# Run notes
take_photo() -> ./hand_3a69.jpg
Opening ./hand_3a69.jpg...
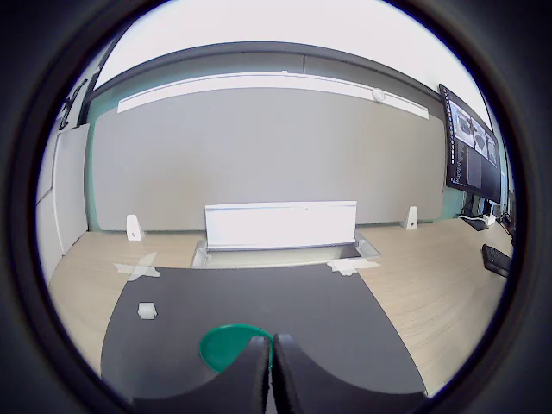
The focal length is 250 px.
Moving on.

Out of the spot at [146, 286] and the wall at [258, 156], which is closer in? The spot at [146, 286].
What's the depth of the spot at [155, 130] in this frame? About 41.5cm.
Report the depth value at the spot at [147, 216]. About 47.2cm.
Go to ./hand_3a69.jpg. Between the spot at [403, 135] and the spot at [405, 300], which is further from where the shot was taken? The spot at [403, 135].
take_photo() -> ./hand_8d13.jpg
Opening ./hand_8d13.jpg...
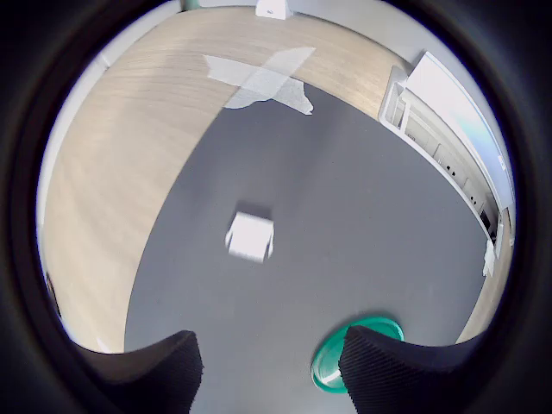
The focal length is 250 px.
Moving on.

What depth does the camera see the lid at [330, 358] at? About 15.4cm.
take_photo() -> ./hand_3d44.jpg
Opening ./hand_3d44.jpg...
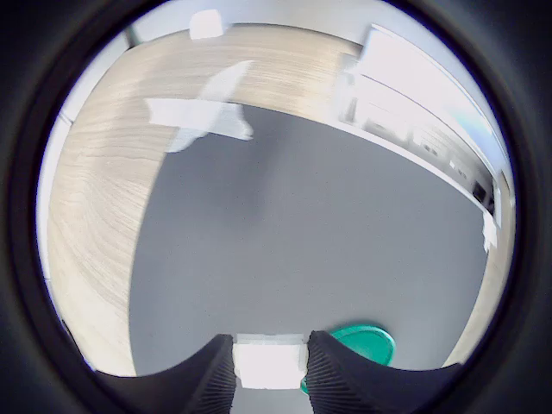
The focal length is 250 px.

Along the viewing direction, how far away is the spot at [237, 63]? About 18.6cm.
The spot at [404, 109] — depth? About 19.1cm.
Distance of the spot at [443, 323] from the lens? About 15.0cm.
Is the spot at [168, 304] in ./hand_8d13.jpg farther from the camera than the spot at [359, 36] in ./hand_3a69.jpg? No.
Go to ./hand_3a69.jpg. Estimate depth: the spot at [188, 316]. About 27.2cm.
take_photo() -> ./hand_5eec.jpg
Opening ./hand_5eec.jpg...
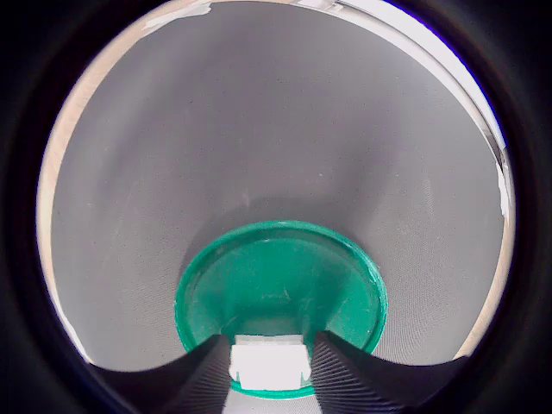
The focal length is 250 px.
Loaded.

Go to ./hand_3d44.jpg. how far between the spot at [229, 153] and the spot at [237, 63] About 10.4cm.
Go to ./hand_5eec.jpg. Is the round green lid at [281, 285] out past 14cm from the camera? No.
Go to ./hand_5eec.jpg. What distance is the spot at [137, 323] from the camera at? About 8.5cm.
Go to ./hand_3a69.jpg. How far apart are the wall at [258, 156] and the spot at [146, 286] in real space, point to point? About 32.4cm.
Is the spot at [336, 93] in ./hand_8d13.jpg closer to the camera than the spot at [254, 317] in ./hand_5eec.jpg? No.
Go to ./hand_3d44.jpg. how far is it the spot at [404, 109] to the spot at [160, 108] About 24.3cm.
